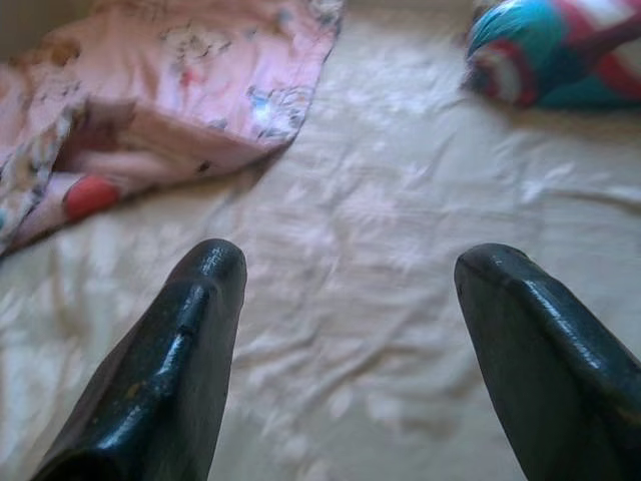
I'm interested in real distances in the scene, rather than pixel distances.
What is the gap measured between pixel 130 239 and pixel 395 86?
61.9cm

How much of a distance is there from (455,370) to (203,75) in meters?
0.72

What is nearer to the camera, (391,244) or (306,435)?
(306,435)

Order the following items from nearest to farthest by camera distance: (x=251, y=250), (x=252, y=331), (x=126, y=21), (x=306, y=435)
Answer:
(x=306, y=435)
(x=252, y=331)
(x=251, y=250)
(x=126, y=21)

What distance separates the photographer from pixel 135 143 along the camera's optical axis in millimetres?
563

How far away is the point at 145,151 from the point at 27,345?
0.946ft

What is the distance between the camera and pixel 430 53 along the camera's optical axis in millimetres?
978

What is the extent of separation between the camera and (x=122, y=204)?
0.54 m

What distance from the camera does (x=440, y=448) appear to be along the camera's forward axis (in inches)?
13.40

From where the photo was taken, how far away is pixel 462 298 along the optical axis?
10.1cm

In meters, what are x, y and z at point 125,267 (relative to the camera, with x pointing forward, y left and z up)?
(0.468, 0.229, -0.030)

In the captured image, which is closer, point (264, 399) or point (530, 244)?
point (264, 399)

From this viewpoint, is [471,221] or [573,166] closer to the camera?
[471,221]

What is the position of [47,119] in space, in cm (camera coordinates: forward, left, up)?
(63.5, 43.8, 19.6)

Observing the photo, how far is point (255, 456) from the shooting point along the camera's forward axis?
33.2 centimetres

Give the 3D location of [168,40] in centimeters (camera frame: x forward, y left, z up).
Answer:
(92.1, 35.4, 46.9)

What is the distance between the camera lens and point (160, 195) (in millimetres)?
560

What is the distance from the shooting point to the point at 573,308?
2.66 inches

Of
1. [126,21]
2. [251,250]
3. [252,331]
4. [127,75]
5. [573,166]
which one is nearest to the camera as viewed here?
[252,331]

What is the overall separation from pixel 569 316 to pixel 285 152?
619mm

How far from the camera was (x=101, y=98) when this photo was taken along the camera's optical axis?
54.1 cm

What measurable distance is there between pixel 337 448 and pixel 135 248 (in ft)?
1.09

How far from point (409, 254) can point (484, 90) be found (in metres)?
0.49
